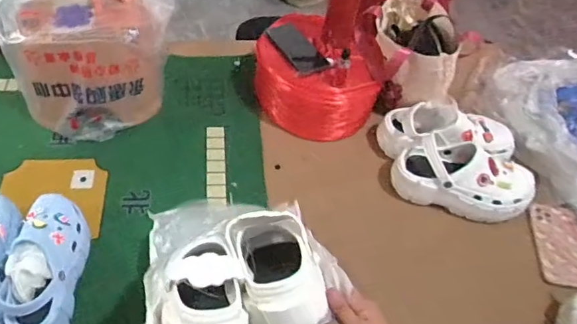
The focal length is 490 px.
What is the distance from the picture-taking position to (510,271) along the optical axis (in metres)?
0.92

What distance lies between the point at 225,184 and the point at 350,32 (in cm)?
40.1

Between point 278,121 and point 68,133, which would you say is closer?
point 68,133

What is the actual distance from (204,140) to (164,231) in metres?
0.25

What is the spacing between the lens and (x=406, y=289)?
91.2cm

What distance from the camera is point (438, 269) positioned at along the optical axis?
91.1cm

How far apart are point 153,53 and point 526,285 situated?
0.79 metres

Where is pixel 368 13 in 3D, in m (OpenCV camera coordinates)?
(0.159, -0.306, 1.027)

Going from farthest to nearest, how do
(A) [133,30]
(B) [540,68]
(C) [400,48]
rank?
(B) [540,68], (C) [400,48], (A) [133,30]

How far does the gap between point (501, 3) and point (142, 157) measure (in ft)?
5.77

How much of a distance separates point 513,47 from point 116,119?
5.655 ft

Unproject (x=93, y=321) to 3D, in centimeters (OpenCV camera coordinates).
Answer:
(-32.2, 26.4, 78.0)

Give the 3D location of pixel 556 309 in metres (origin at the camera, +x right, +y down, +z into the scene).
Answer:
(0.425, 0.237, 0.883)

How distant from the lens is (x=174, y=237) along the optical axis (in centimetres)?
79.0

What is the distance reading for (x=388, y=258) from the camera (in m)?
0.93

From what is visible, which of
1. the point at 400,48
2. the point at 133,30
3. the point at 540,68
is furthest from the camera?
the point at 540,68

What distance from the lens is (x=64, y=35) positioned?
829 mm

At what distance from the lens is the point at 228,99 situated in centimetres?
106.6

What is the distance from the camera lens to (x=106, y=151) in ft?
3.14

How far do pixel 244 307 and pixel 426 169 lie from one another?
0.49 metres

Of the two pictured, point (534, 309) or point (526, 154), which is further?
point (526, 154)

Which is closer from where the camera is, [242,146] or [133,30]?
[133,30]

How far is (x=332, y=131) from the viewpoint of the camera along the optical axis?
105.0 cm
